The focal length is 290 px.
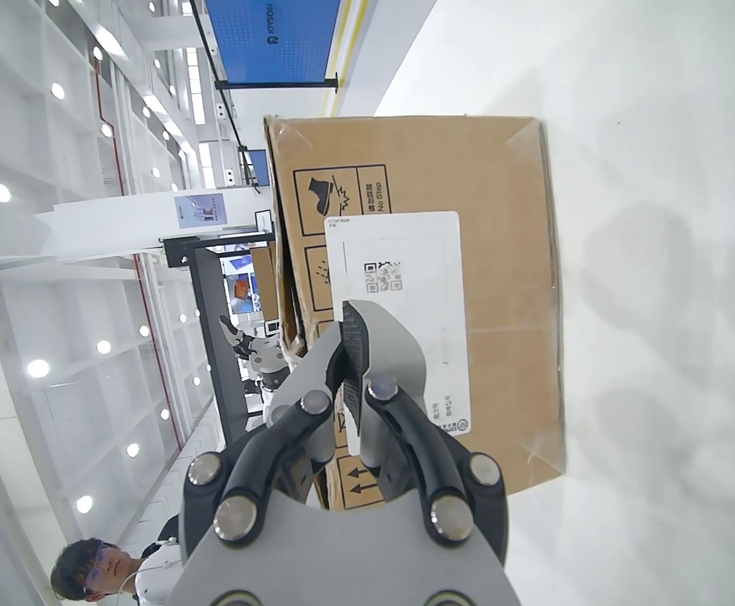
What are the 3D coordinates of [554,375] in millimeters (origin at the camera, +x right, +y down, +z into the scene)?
(120, 48, 188)

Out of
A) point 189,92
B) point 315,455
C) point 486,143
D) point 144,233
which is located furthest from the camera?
point 189,92

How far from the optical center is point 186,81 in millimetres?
4621

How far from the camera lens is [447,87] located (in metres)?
0.252

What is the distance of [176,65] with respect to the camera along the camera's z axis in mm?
4534

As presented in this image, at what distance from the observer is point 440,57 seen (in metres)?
0.254

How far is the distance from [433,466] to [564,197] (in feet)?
0.548

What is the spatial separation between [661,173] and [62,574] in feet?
4.150

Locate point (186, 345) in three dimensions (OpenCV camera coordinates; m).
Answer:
(-3.133, 0.776, 4.937)

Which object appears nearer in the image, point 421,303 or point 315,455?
point 315,455

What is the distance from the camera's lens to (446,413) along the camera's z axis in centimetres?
17.9

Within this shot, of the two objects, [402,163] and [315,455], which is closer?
[315,455]

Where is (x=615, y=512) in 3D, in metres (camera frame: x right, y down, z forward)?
(0.143, 0.120, 0.159)

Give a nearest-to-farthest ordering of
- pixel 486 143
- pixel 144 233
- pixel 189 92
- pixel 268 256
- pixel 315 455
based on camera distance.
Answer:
pixel 315 455
pixel 486 143
pixel 268 256
pixel 144 233
pixel 189 92

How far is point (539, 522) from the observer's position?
0.225m

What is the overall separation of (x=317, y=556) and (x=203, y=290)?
1023mm

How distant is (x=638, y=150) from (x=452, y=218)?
86 millimetres

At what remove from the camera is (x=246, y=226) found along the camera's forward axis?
137.64 inches

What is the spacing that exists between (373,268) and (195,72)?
6.523 metres

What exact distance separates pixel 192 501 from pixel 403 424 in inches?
1.96

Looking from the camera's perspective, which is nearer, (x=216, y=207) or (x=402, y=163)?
(x=402, y=163)

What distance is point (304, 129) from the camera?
0.143 metres

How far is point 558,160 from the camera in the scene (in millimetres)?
162
